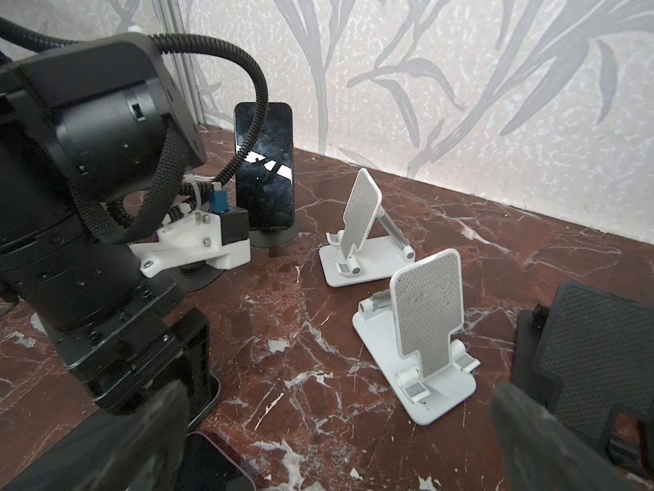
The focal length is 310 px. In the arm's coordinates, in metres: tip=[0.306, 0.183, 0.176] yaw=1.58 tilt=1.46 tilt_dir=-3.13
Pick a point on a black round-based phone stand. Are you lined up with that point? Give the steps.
Black round-based phone stand: pixel (276, 236)
Going straight down, the gripper lands: below the image
Gap right in the image ≈ -0.090 m
Gap up in the image ≈ 0.290 m
Image right, in the arm's axes = (cos(yaw), sin(yaw)) = (cos(1.58), sin(1.58)) = (-0.009, 1.000)
Image up, in the arm's axes = (-sin(yaw), cos(yaw)) = (-1.000, -0.009)
Move = gap right × image right + gap up × image up = -0.090 × (-0.009, 1.000) + 0.290 × (-1.000, -0.009) = (-0.289, -0.093) m
New position = tip + move = (0.306, 0.183) + (-0.289, -0.093) = (0.017, 0.090) m
Length of the move = √((-0.289)² + (-0.093)²) = 0.304 m
Lined up (within 0.02 m)? 0.304 ≥ 0.02, so no
